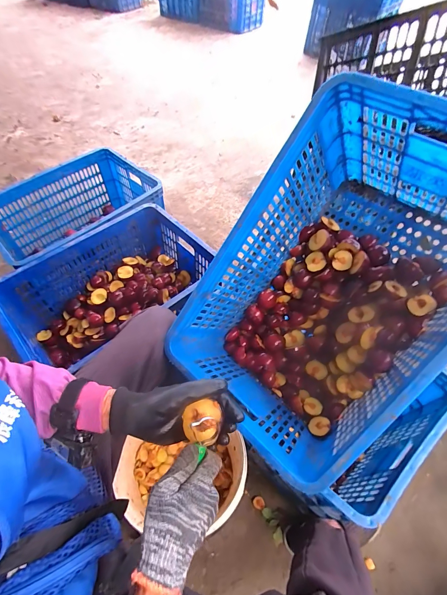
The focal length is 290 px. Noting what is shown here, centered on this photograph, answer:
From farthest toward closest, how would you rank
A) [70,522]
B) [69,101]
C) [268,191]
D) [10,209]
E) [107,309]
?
[69,101] → [10,209] → [107,309] → [268,191] → [70,522]

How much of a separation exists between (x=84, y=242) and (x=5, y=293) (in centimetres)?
25.7

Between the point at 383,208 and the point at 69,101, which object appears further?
the point at 69,101

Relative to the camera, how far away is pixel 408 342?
59.3cm

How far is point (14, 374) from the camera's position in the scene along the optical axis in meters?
0.33

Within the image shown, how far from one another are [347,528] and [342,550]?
0.266ft

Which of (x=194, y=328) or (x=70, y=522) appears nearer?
(x=70, y=522)

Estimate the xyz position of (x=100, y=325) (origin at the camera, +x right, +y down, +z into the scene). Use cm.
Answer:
(-37.2, 8.9, 84.2)

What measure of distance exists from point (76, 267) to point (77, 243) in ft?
0.29

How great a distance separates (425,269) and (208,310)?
1.486 feet

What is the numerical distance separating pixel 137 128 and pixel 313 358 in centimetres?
181.2

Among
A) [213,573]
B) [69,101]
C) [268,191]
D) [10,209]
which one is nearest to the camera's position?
[268,191]

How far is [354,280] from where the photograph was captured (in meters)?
0.67

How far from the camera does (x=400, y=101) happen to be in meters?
0.46

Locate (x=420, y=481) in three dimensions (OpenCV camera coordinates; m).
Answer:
(0.537, 0.512, 0.789)

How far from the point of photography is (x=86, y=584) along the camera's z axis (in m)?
0.27

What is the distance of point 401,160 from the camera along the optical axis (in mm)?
564

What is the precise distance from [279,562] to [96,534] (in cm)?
53.1

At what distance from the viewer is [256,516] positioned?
27.04 inches

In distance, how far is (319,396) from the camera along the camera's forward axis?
65.9 centimetres

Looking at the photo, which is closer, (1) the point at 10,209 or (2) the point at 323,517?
(2) the point at 323,517

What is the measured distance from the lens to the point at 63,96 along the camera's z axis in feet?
7.19

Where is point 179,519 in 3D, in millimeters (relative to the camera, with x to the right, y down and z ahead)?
(-44, 223, 264)
